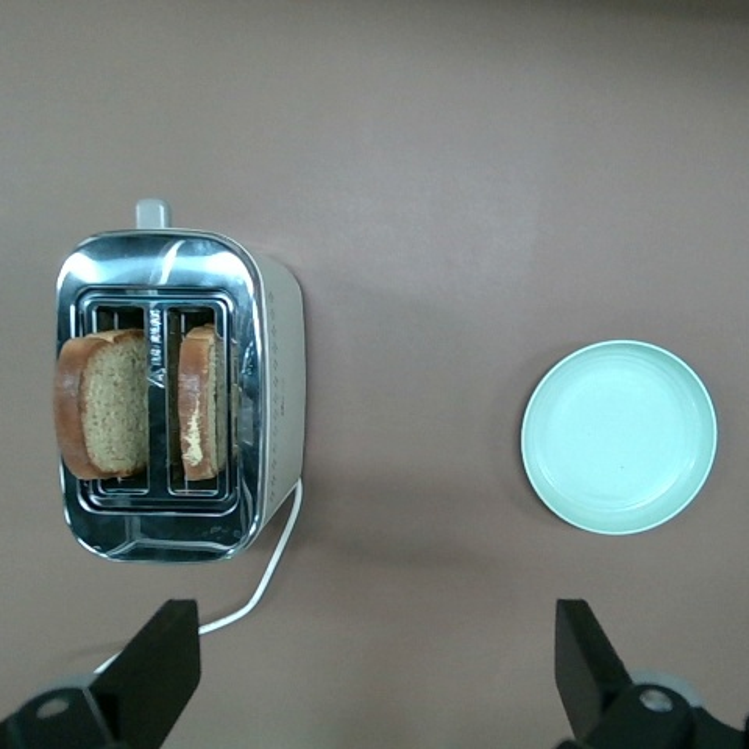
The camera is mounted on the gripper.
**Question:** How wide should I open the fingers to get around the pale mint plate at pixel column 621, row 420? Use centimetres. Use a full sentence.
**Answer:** Measured across, the pale mint plate at pixel column 621, row 420 comes to 19.9 cm.

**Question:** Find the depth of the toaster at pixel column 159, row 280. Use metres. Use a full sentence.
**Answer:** Looking through the camera, the toaster at pixel column 159, row 280 is about 0.432 m away.

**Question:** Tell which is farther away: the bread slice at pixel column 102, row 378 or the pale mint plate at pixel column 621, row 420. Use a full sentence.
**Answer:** Measured from the camera, the farther of the bread slice at pixel column 102, row 378 and the pale mint plate at pixel column 621, row 420 is the pale mint plate.

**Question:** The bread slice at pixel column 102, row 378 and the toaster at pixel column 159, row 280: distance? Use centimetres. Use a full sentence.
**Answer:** In the real scene, the bread slice at pixel column 102, row 378 and the toaster at pixel column 159, row 280 are separated by 8.0 cm, point to point.

